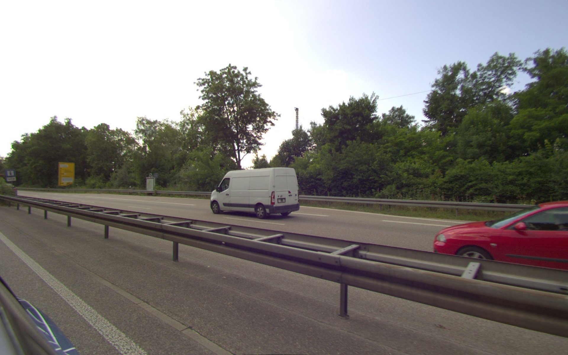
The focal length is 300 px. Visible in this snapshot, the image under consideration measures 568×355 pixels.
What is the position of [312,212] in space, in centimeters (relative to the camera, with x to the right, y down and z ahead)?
(151, 159, 1340)

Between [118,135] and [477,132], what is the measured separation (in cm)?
7057

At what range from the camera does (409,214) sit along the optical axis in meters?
15.5

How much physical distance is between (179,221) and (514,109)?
3226cm

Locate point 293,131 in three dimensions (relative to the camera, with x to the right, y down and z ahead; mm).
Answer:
(2525, -8109, 54366)

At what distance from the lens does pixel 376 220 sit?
13661 mm

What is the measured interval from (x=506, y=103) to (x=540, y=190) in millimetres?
20019

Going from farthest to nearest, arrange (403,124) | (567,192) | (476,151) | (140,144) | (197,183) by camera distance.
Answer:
(140,144) → (403,124) → (197,183) → (476,151) → (567,192)

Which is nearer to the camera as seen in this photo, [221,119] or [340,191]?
[340,191]

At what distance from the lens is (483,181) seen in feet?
49.2

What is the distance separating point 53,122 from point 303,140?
6381cm

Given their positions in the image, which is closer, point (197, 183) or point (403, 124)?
point (197, 183)

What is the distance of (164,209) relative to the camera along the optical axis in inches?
854

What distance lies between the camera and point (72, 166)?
225 feet

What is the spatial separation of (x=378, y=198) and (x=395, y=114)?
26076 millimetres

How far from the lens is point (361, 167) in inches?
778

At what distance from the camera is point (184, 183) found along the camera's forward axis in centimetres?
4050

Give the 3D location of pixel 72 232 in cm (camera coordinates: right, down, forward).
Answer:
(-718, 187, 1021)

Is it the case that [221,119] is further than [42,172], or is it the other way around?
[42,172]

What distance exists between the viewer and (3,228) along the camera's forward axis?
10.3 m

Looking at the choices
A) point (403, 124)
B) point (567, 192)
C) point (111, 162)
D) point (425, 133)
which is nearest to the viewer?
point (567, 192)

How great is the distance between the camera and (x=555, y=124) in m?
23.4

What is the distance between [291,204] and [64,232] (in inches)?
330
